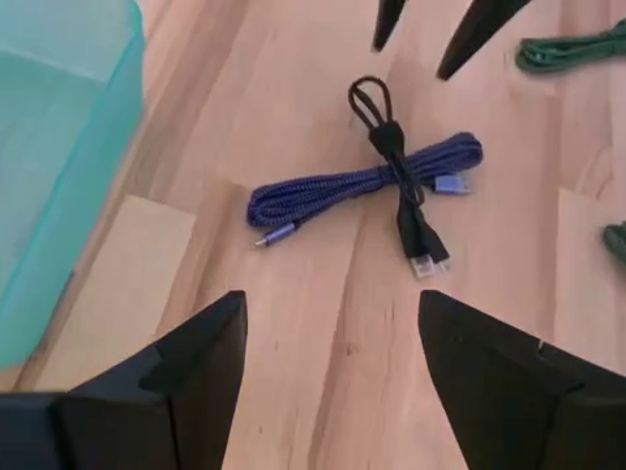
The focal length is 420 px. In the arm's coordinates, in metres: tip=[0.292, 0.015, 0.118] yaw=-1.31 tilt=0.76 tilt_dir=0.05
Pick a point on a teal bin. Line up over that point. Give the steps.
Teal bin: at (9, 76)
Spot straight below the gripper: (272, 365)
Offset right in the picture ≈ -0.162 m
Offset up in the picture ≈ 0.158 m
Picture right, in the arm's axes = (cos(yaw), sin(yaw)) = (cos(-1.31), sin(-1.31)) = (0.258, -0.966)
Picture up, in the arm's axes = (-sin(yaw), cos(yaw)) = (0.966, 0.258)
Move = offset right · picture right + offset up · picture up = -0.162 · (0.258, -0.966) + 0.158 · (0.966, 0.258) = (0.111, 0.197) m
New position = tip + move = (0.292, 0.015) + (0.111, 0.197) = (0.403, 0.212) m
Length of the move = √(0.111² + 0.197²) = 0.226 m
Lined up to begin with (within 0.02 m)? 0.226 ≥ 0.02, so no
